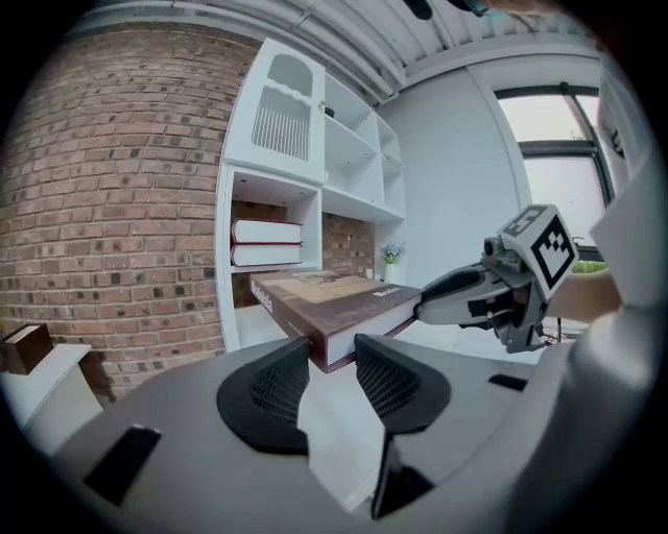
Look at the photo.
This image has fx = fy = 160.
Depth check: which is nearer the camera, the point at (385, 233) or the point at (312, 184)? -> the point at (312, 184)
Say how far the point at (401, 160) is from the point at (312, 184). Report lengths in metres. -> approximately 0.910 m
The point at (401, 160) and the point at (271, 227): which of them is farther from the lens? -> the point at (401, 160)
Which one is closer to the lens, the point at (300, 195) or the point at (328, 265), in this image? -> the point at (300, 195)
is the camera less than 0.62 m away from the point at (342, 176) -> no
